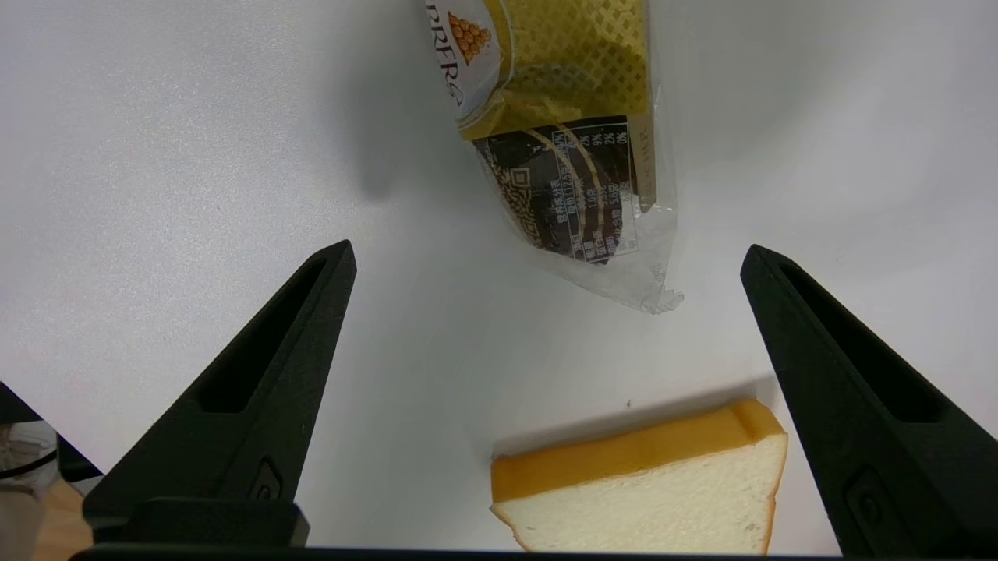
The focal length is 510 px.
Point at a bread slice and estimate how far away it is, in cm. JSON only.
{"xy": [660, 489], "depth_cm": 19.2}
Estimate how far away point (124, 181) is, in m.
0.132
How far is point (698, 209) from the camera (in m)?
0.156
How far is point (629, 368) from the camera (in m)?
0.186
